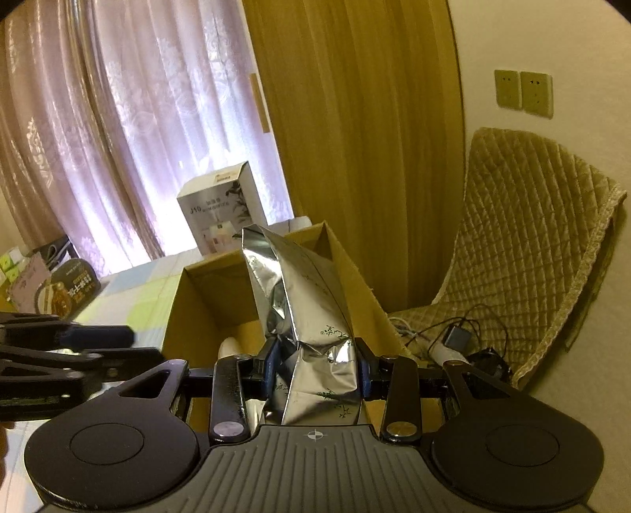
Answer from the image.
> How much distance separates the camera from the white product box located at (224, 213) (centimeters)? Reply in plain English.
Seen from the camera, the white product box located at (224, 213) lies at a depth of 54.5 cm.
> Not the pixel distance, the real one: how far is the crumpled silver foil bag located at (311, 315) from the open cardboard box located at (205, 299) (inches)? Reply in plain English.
The crumpled silver foil bag located at (311, 315) and the open cardboard box located at (205, 299) sit about 13.9 in from each other.
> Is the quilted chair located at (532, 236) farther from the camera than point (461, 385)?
Yes.
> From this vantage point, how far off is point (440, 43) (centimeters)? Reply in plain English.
In this image, the depth of point (440, 43) is roughly 52.6 cm.
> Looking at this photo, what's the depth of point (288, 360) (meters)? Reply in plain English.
From where the picture was taken, point (288, 360) is about 0.104 m away.
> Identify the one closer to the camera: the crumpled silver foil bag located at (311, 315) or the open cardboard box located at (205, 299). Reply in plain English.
Out of the crumpled silver foil bag located at (311, 315) and the open cardboard box located at (205, 299), closest to the camera is the crumpled silver foil bag.
